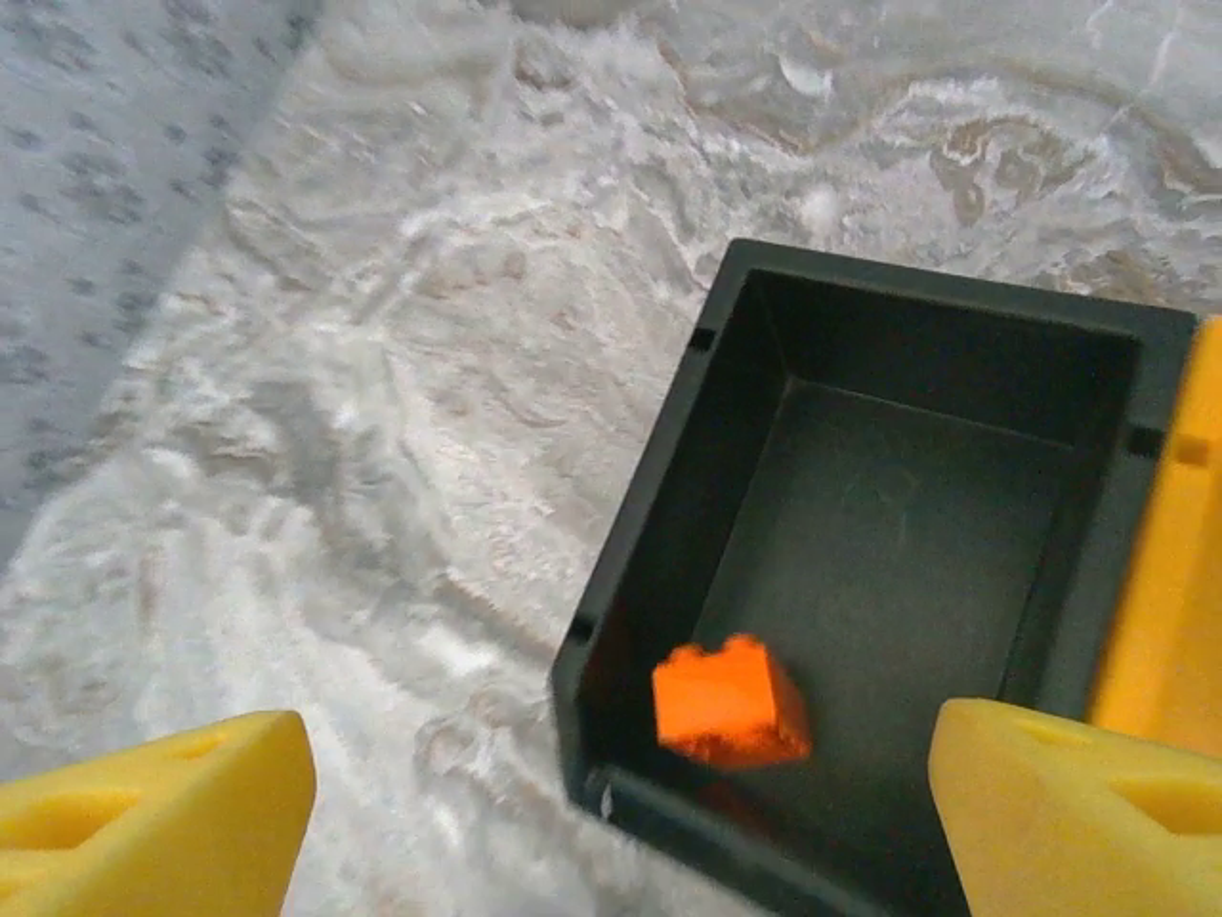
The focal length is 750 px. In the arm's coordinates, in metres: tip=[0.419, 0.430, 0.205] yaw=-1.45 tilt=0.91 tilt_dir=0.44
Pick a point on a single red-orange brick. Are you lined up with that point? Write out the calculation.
Single red-orange brick: at (730, 702)
Going straight down, the gripper lands at: (817, 760)
Offset right in the picture ≈ -0.012 m
Offset up in the picture ≈ 0.015 m
Picture right, in the arm's axes = (cos(yaw), sin(yaw)) = (cos(-1.45), sin(-1.45)) = (0.121, -0.993)
Picture up, in the arm's axes = (-sin(yaw), cos(yaw)) = (0.993, 0.121)
Move = offset right × picture right + offset up × picture up = -0.012 × (0.121, -0.993) + 0.015 × (0.993, 0.121) = (0.013, 0.014) m
Target = tip + move = (0.419, 0.430) + (0.013, 0.014) = (0.432, 0.444) m
Distance to move = √(0.013² + 0.014²) = 0.019 m
Lined up (within 0.02 m)? 0.019 < 0.02, so yes
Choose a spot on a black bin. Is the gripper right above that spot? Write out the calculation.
Black bin: at (650, 526)
Going straight down, the gripper lands at: (817, 760)
Offset right in the picture ≈ -0.029 m
Offset up in the picture ≈ 0.062 m
Picture right, in the arm's axes = (cos(yaw), sin(yaw)) = (cos(-1.45), sin(-1.45)) = (0.121, -0.993)
Picture up, in the arm's axes = (-sin(yaw), cos(yaw)) = (0.993, 0.121)
Move = offset right × picture right + offset up × picture up = -0.029 × (0.121, -0.993) + 0.062 × (0.993, 0.121) = (0.058, 0.036) m
Target = tip + move = (0.419, 0.430) + (0.058, 0.036) = (0.477, 0.466) m
Distance to move = √(0.058² + 0.036²) = 0.068 m
Lined up (within 0.02 m)? 0.068 ≥ 0.02, so no
